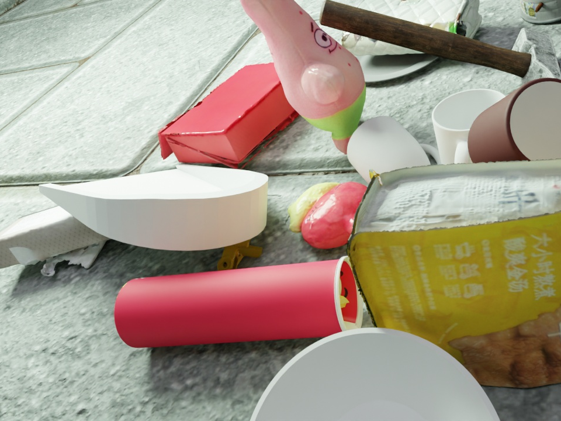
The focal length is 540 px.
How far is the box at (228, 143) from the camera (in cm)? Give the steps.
Opposite edges: (187, 109), (260, 255)
Physical span ≈ 26.6 cm
Span in pixels = √((260 − 187)² + (255 − 109)²) = 163 px
Distance = focal length × physical span / span in pixels = 540 × 26.6 / 163 = 88.1 cm
